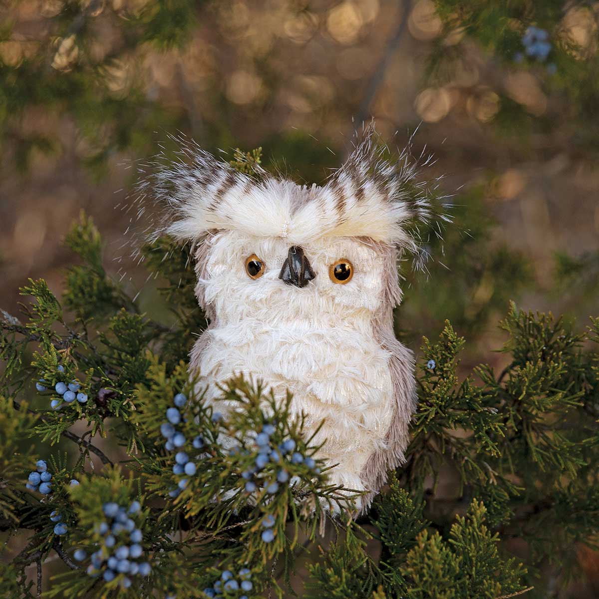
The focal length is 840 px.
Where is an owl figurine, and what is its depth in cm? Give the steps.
Pixel: (306, 294)
Edge pixels: (180, 138), (384, 479)
Apparent size = √((384 − 180)² + (479 − 138)²) = 397 px
True size ≈ 16.5 cm
Depth = focal length × true size ÷ apparent size = 840 × 16.5 ÷ 397 = 34.9 cm
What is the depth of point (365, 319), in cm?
35.4
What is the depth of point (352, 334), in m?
0.349
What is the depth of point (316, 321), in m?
0.347
